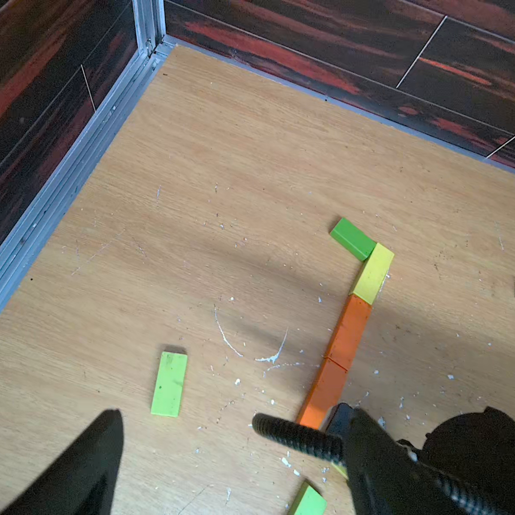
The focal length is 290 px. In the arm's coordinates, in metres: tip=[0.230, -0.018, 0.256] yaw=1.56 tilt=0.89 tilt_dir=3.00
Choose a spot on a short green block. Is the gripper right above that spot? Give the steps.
Short green block: at (173, 362)
Spot straight below the gripper: (190, 403)
Offset right in the picture: about -0.022 m
Offset up in the picture: about 0.041 m
Picture right, in the arm's axes = (cos(yaw), sin(yaw)) = (cos(1.56), sin(1.56)) = (0.011, 1.000)
Picture up, in the arm's axes = (-sin(yaw), cos(yaw)) = (-1.000, 0.011)
Move = offset right * picture right + offset up * picture up = -0.022 * (0.011, 1.000) + 0.041 * (-1.000, 0.011) = (-0.041, -0.022) m
Target = tip + move = (0.230, -0.018) + (-0.041, -0.022) = (0.189, -0.040) m
Distance to move = sqrt((-0.041)^2 + (-0.022)^2) = 0.047 m
Lined up (within 0.02 m)? 0.047 >= 0.02, so no
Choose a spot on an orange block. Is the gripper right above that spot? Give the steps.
Orange block: at (356, 312)
Spot straight below the gripper: (190, 403)
Offset right in the picture: about 0.210 m
Offset up in the picture: about 0.102 m
Picture right, in the arm's axes = (cos(yaw), sin(yaw)) = (cos(1.56), sin(1.56)) = (0.011, 1.000)
Picture up, in the arm's axes = (-sin(yaw), cos(yaw)) = (-1.000, 0.011)
Move = offset right * picture right + offset up * picture up = 0.210 * (0.011, 1.000) + 0.102 * (-1.000, 0.011) = (-0.100, 0.211) m
Target = tip + move = (0.230, -0.018) + (-0.100, 0.211) = (0.130, 0.193) m
Distance to move = sqrt((-0.100)^2 + 0.211^2) = 0.233 m
Lined up (within 0.02 m)? 0.233 >= 0.02, so no
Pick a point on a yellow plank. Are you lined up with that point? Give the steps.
Yellow plank: at (376, 265)
Spot straight below the gripper: (190, 403)
Offset right in the picture: about 0.251 m
Offset up in the picture: about 0.166 m
Picture right, in the arm's axes = (cos(yaw), sin(yaw)) = (cos(1.56), sin(1.56)) = (0.011, 1.000)
Picture up, in the arm's axes = (-sin(yaw), cos(yaw)) = (-1.000, 0.011)
Move = offset right * picture right + offset up * picture up = 0.251 * (0.011, 1.000) + 0.166 * (-1.000, 0.011) = (-0.163, 0.253) m
Target = tip + move = (0.230, -0.018) + (-0.163, 0.253) = (0.067, 0.235) m
Distance to move = sqrt((-0.163)^2 + 0.253^2) = 0.301 m
Lined up (within 0.02 m)? 0.301 >= 0.02, so no
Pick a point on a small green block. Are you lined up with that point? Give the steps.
Small green block: at (347, 234)
Spot straight below the gripper: (190, 403)
Offset right in the picture: about 0.214 m
Offset up in the picture: about 0.207 m
Picture right, in the arm's axes = (cos(yaw), sin(yaw)) = (cos(1.56), sin(1.56)) = (0.011, 1.000)
Picture up, in the arm's axes = (-sin(yaw), cos(yaw)) = (-1.000, 0.011)
Move = offset right * picture right + offset up * picture up = 0.214 * (0.011, 1.000) + 0.207 * (-1.000, 0.011) = (-0.205, 0.216) m
Target = tip + move = (0.230, -0.018) + (-0.205, 0.216) = (0.025, 0.198) m
Distance to move = sqrt((-0.205)^2 + 0.216^2) = 0.298 m
Lined up (within 0.02 m)? 0.298 >= 0.02, so no
